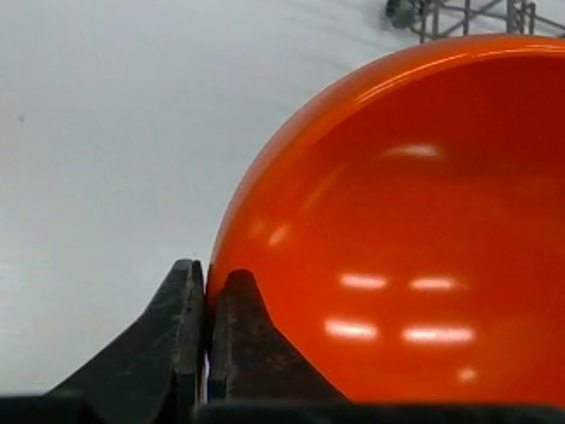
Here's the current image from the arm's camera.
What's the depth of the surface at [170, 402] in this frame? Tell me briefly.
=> The surface at [170, 402] sits about 74 mm away.
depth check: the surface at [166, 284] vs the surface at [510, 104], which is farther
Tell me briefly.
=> The more distant is the surface at [510, 104].
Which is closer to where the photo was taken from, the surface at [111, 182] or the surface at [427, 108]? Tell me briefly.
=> The surface at [427, 108].
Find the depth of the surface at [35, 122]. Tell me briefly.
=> Around 452 mm.
